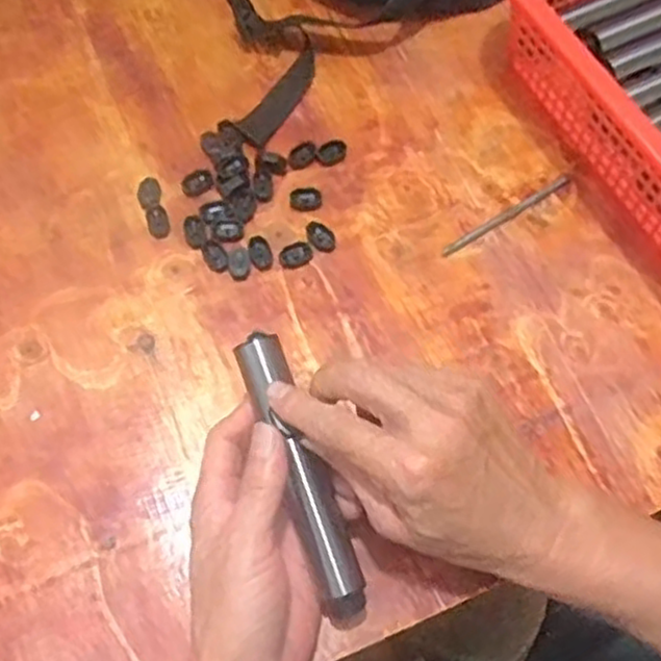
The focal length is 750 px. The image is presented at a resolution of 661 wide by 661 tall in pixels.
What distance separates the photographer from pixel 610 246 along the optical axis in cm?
51.9

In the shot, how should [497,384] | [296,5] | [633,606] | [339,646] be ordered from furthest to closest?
1. [296,5]
2. [497,384]
3. [339,646]
4. [633,606]

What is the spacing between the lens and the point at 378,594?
1.362 feet

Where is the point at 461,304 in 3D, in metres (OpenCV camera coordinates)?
(0.085, -0.017, 0.492)

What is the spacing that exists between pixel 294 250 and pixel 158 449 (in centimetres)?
15.6

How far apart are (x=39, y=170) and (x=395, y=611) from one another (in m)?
0.369

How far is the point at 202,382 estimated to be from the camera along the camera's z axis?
18.06 inches

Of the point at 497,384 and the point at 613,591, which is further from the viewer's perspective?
the point at 497,384

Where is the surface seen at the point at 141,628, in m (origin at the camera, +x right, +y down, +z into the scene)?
(-0.103, 0.162, 0.400)

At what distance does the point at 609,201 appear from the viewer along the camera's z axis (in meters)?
0.526

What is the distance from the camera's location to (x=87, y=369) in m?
0.457

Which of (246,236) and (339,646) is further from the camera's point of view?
(246,236)

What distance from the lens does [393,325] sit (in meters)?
0.483

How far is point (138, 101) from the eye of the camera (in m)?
0.542

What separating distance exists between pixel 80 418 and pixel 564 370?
0.989ft

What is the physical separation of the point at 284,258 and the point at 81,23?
25.2 cm

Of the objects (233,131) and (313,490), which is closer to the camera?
(313,490)

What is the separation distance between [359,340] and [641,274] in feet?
0.650

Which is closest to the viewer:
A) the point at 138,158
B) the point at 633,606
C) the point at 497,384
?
the point at 633,606

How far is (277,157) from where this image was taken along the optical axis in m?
0.515

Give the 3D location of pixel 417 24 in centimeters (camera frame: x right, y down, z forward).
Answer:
(6.7, -23.6, 58.9)

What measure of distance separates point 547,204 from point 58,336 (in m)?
0.339

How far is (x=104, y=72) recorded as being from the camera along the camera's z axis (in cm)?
55.0
